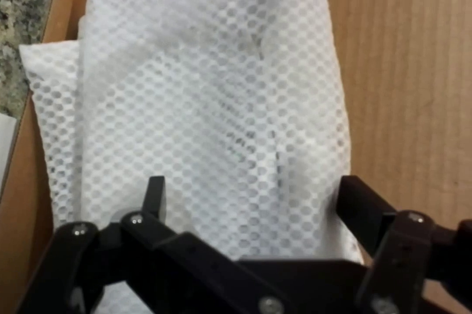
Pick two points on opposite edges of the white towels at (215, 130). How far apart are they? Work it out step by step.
True span ≈ 15.9 cm
Edges: (40, 130), (348, 130)
Apparent span = 348 − 40 = 308 px
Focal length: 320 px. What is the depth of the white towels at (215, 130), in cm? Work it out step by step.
Depth = focal length × true span ÷ apparent span = 320 × 15.9 ÷ 308 = 16.5 cm
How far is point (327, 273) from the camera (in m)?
0.091
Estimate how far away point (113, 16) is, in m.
0.170
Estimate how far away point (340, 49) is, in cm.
18.6
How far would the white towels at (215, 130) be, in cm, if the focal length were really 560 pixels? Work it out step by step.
Depth = focal length × true span ÷ apparent span = 560 × 15.9 ÷ 308 = 28.9 cm
